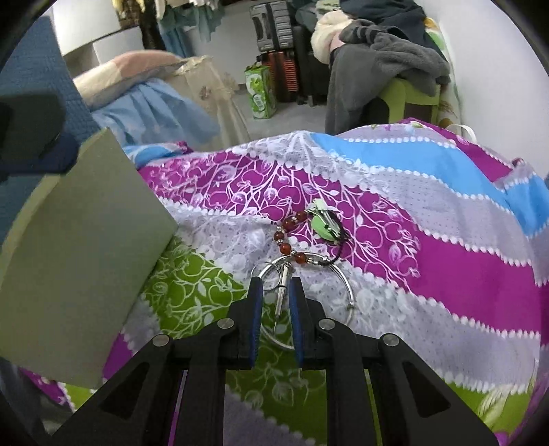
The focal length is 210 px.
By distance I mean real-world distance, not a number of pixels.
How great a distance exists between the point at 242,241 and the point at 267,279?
33mm

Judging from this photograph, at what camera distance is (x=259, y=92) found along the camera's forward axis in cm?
111.4

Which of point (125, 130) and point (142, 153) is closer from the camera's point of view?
point (142, 153)

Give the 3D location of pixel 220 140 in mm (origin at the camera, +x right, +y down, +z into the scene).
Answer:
(-194, -333, 724)

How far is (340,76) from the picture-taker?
1.574 feet

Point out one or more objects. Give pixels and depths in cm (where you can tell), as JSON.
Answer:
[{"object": "patterned bedspread", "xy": [428, 260], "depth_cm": 12.3}, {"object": "key ring", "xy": [274, 274]}, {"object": "red bead bracelet", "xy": [288, 236]}]

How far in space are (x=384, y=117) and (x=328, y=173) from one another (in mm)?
471

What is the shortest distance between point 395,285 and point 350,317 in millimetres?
37

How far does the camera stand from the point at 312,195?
173 millimetres

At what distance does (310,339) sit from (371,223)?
106mm

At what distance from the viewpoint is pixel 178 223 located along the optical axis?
0.583ft

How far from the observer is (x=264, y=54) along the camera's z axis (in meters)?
1.100

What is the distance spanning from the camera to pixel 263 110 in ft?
3.998

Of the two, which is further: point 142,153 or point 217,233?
point 142,153

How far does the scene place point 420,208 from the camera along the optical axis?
5.86 inches

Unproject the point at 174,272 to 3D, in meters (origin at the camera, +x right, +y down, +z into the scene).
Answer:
(-0.072, 0.032, 0.140)

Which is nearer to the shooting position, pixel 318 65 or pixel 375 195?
pixel 375 195

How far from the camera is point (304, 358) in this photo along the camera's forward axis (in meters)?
0.065
